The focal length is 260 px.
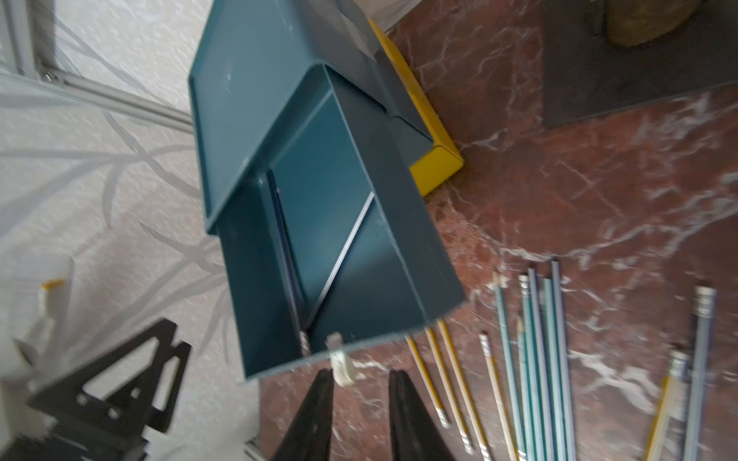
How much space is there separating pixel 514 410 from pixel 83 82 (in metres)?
0.83

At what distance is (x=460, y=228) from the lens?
1.014 feet

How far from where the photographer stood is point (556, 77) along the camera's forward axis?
0.824 ft

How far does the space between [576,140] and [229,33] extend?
333 mm

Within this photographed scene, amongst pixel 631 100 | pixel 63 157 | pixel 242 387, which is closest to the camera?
pixel 631 100

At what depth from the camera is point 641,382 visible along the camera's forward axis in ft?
0.67

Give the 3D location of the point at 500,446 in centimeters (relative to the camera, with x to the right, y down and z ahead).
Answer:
(14.5, 20.9, 26.9)

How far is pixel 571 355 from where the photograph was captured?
23.5cm

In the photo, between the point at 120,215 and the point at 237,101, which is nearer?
the point at 237,101

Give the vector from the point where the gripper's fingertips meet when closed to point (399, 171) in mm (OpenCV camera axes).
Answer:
(24, -86, 66)

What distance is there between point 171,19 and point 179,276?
18.01 inches

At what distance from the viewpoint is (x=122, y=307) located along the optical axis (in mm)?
513

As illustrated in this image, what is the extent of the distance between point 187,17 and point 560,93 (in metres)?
0.52

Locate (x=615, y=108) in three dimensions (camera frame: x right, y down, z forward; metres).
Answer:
(0.219, -0.099, 0.222)

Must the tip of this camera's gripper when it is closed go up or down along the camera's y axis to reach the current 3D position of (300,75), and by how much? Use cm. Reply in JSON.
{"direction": "up", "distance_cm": 13.4}

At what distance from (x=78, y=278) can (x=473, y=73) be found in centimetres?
72.2

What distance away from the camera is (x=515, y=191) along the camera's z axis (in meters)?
0.27

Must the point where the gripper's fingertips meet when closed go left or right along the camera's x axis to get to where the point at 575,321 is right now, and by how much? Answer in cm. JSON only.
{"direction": "right", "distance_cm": 19.4}

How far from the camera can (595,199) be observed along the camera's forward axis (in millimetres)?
230

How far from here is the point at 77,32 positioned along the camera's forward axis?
40.3cm

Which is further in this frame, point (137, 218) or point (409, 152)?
point (137, 218)

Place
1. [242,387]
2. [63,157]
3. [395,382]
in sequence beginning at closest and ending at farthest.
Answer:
[395,382] → [63,157] → [242,387]

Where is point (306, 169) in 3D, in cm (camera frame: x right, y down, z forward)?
(-5.4, -5.7, 25.5)

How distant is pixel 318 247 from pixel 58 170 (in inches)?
22.71

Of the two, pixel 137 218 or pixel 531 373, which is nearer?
pixel 531 373

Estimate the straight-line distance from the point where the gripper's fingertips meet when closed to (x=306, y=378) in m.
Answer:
0.46

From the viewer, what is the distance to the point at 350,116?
0.14 metres
